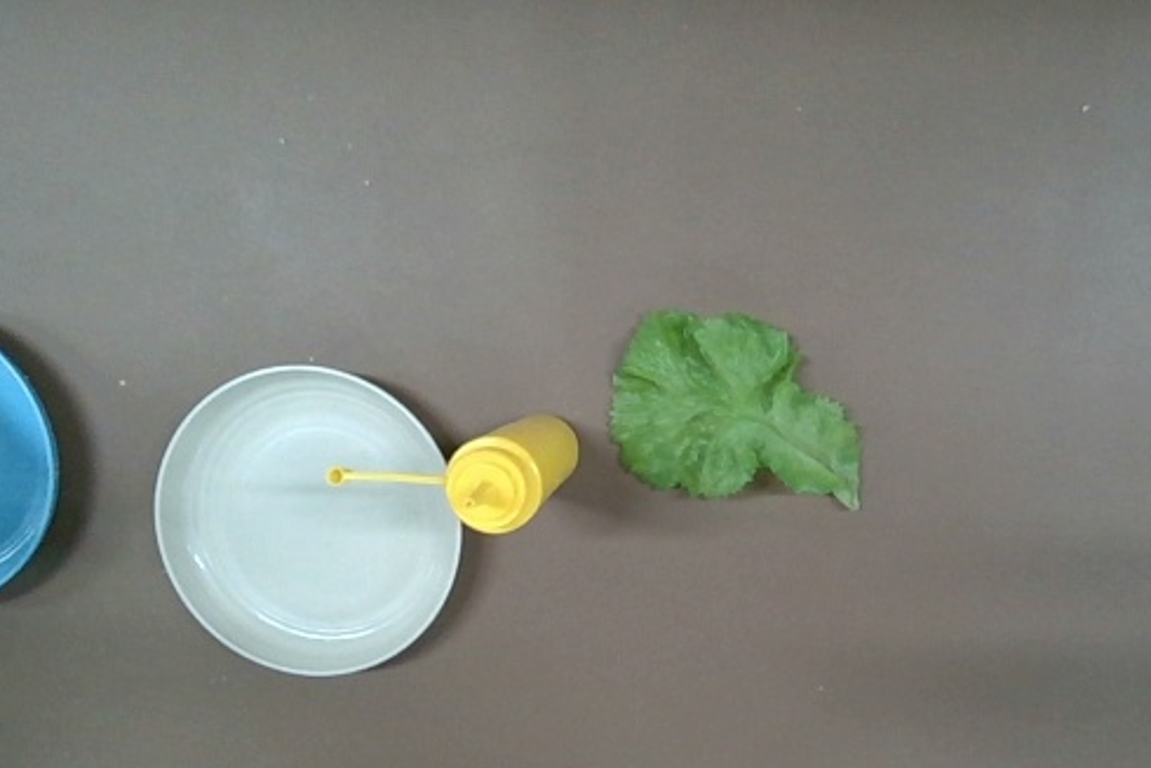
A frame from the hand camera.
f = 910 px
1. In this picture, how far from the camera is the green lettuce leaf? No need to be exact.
22 inches
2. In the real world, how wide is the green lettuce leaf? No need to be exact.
6 inches
